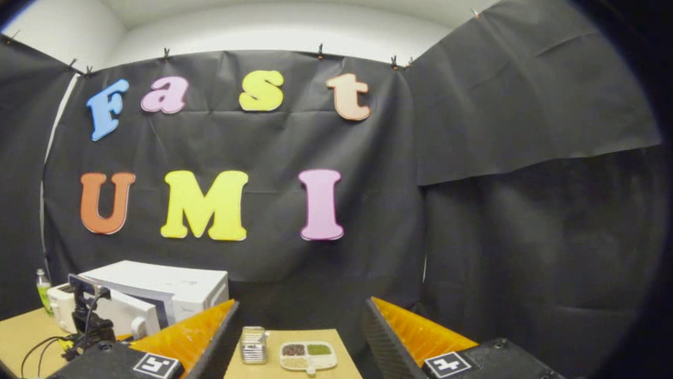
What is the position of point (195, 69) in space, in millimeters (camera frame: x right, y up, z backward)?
(-615, 654, -889)

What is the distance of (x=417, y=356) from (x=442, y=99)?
105.4 centimetres

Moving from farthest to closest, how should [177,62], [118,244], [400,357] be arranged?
[177,62], [118,244], [400,357]

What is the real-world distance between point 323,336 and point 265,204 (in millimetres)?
574

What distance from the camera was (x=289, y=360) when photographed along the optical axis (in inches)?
19.45

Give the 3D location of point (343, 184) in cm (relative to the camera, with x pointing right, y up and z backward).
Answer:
(2.8, 2.0, -95.6)

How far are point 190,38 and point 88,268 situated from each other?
4.813 ft

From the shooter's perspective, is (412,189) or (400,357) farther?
(412,189)

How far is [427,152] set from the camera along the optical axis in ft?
3.33

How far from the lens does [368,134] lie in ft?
3.36

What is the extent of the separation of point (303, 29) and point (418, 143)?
3.140 ft

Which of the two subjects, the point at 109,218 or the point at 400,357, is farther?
the point at 109,218

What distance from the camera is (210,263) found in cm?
78.2

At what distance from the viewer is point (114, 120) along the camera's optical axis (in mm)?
741

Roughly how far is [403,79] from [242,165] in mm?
953

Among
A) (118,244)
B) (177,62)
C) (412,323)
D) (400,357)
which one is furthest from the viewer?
(177,62)

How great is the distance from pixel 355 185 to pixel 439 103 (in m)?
0.54

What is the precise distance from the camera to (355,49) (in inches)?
46.92

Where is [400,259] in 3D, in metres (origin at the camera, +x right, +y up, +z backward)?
(0.276, -0.323, -0.974)

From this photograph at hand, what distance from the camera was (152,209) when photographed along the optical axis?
0.76 m

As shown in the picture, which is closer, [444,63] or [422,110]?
[444,63]

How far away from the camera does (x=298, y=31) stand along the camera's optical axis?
1.13m

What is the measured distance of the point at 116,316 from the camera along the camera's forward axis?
0.30 metres
